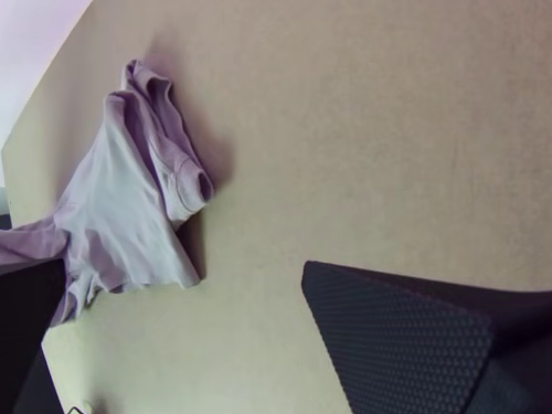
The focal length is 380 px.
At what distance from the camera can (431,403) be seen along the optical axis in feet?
0.197

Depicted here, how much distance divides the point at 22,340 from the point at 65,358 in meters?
0.744

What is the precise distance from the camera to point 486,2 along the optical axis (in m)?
0.169

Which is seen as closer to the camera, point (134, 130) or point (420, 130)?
point (420, 130)

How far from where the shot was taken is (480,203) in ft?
0.642

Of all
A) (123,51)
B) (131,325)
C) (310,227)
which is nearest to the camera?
(310,227)

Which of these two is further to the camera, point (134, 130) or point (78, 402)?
point (78, 402)

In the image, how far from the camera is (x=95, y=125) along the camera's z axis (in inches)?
17.14

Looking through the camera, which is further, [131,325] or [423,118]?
[131,325]

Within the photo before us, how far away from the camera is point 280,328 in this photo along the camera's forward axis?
0.976ft

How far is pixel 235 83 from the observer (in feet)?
0.947

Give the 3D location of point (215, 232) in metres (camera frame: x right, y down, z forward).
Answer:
(-0.052, 0.022, 0.327)

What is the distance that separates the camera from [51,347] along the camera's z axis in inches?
27.93

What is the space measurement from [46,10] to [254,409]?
56.2 centimetres

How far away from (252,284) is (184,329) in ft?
0.385

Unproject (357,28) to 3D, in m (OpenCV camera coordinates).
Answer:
(0.057, -0.111, 0.221)

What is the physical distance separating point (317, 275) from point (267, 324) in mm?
215

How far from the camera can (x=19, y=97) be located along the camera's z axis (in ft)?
1.932

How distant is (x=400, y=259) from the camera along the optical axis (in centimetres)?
23.2

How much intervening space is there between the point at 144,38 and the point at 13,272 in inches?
13.80

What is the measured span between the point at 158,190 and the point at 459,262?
0.821 feet

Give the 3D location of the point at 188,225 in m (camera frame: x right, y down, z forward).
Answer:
(-0.081, 0.018, 0.348)

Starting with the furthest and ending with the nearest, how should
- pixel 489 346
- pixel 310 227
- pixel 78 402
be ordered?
pixel 78 402 > pixel 310 227 > pixel 489 346
